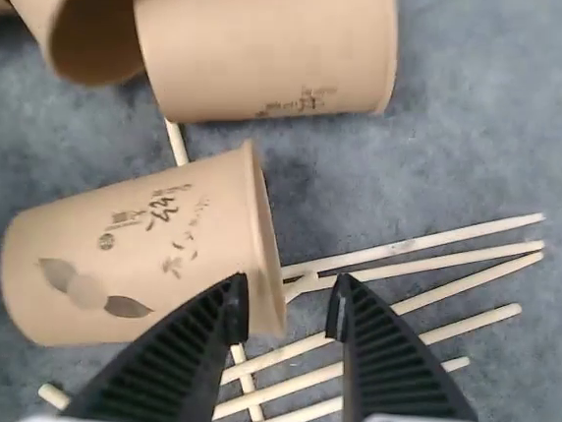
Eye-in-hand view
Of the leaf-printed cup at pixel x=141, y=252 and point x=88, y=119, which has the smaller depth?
The leaf-printed cup at pixel x=141, y=252, it seems.
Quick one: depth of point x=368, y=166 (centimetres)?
21.9 centimetres from the camera.
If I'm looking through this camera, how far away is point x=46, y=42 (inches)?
Close to 6.3 inches.
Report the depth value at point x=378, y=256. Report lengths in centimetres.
The camera is 21.3 centimetres from point x=378, y=256.
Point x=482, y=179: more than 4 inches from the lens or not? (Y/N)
Y
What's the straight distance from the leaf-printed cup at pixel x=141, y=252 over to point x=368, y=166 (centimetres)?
It's about 12.0 centimetres.
